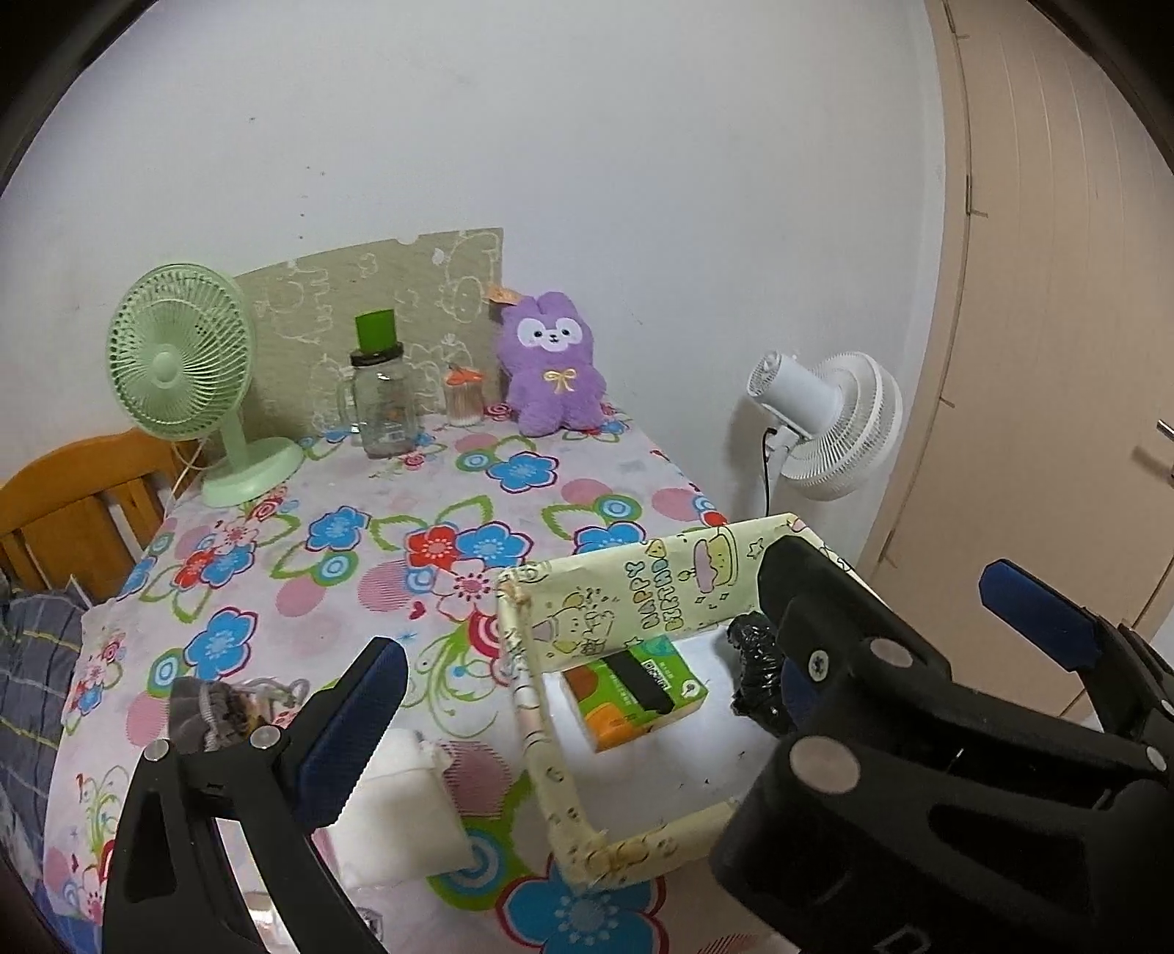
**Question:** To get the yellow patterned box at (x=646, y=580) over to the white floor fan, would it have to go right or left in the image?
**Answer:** right

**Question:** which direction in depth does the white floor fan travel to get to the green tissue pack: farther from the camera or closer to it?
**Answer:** closer

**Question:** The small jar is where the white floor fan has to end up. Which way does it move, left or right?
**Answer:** left

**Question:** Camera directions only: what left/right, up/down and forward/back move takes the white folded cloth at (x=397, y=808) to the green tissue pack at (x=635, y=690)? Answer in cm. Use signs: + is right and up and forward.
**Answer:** 12.1, 4.5, 6.8

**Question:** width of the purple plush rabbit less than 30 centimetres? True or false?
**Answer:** True

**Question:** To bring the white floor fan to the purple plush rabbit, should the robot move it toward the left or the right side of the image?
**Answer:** left

